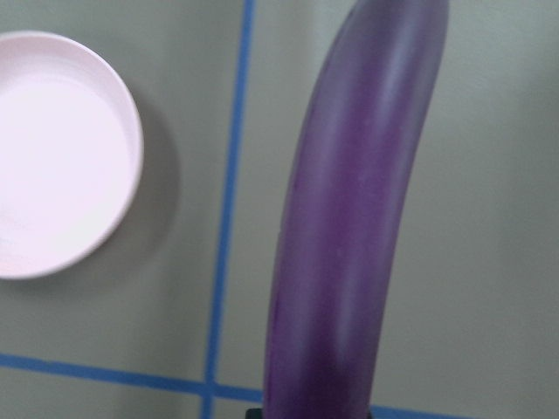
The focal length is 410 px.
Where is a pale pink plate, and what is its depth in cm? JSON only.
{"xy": [51, 156], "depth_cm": 35.1}
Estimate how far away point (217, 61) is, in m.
0.36
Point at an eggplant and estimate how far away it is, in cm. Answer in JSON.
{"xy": [348, 227], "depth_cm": 8.2}
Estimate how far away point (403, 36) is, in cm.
8.7
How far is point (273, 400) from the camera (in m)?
0.09
